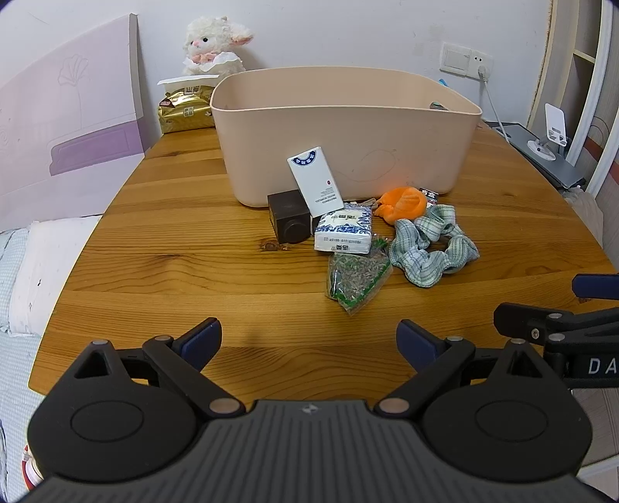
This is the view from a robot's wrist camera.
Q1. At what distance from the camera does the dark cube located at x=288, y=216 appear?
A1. The depth of the dark cube located at x=288, y=216 is 25.6 cm.

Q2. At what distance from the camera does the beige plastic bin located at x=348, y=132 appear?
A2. The depth of the beige plastic bin located at x=348, y=132 is 23.8 cm.

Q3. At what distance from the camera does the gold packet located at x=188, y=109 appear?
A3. The depth of the gold packet located at x=188, y=109 is 45.8 cm.

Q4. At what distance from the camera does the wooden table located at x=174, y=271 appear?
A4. The depth of the wooden table located at x=174, y=271 is 25.1 cm.

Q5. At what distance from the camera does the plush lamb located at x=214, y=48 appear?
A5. The depth of the plush lamb located at x=214, y=48 is 47.0 cm.

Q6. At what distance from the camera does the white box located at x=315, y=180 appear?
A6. The depth of the white box located at x=315, y=180 is 24.8 cm.

